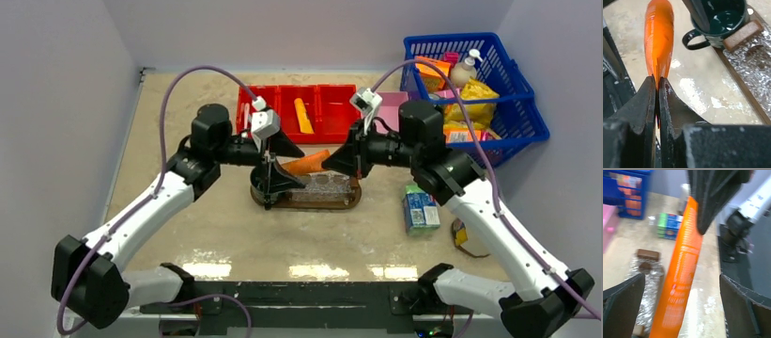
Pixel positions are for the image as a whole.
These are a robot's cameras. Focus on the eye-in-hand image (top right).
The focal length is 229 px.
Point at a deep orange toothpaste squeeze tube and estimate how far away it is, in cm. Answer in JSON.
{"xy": [658, 36], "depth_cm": 16.3}
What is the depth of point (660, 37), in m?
0.16
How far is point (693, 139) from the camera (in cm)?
3.4
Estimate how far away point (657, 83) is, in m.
0.13
